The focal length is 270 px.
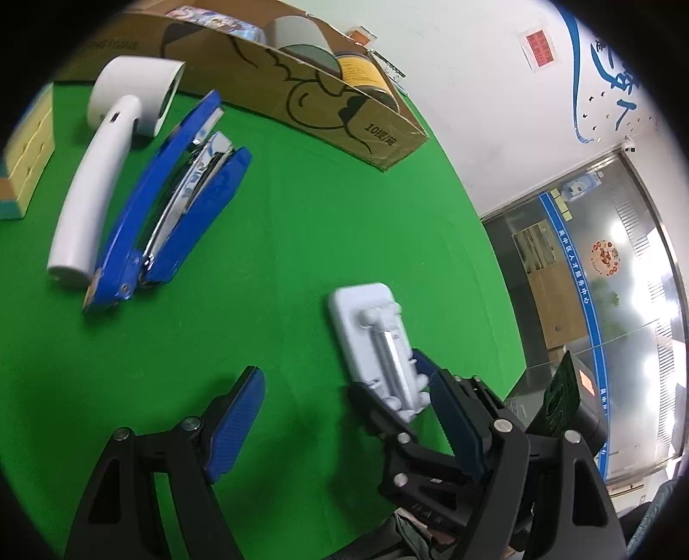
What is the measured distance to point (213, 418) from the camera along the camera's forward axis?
76 mm

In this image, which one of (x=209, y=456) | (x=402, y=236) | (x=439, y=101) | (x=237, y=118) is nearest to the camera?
(x=209, y=456)

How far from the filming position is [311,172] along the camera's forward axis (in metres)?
0.222

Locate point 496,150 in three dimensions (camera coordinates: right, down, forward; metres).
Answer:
(0.929, -0.885, 1.245)

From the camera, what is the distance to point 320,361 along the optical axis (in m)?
0.167

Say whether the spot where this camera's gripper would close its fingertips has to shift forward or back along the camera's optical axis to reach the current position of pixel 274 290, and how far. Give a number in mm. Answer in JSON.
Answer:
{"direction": "forward", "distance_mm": 31}

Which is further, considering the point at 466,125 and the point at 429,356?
the point at 466,125

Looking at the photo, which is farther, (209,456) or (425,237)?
(425,237)

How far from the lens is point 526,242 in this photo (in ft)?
5.996

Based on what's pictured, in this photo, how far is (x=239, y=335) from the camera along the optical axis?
0.137m

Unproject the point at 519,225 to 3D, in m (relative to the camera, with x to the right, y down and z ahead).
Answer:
(1.506, -0.608, 1.860)

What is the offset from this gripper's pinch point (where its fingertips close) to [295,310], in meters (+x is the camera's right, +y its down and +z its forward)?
(-0.031, -0.026, 0.037)

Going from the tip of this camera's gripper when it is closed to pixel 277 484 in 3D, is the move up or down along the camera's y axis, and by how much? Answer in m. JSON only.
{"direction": "down", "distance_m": 0.071}

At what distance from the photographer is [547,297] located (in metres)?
1.682

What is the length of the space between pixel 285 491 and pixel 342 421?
61 millimetres

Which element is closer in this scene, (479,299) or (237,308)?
(237,308)

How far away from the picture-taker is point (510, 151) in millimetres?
1242

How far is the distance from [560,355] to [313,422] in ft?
7.514

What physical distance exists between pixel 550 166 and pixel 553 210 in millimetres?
411

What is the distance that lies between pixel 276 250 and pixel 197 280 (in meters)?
0.059

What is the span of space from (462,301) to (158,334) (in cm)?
35.3

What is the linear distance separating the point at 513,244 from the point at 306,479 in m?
2.387

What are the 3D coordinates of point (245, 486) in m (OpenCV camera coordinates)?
(-0.052, 0.100, 0.107)

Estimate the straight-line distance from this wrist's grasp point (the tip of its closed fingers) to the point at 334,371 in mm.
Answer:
44

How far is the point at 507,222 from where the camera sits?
76.75 inches

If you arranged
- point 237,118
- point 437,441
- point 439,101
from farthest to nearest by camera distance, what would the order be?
point 439,101, point 437,441, point 237,118

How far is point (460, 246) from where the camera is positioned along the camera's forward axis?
16.63 inches
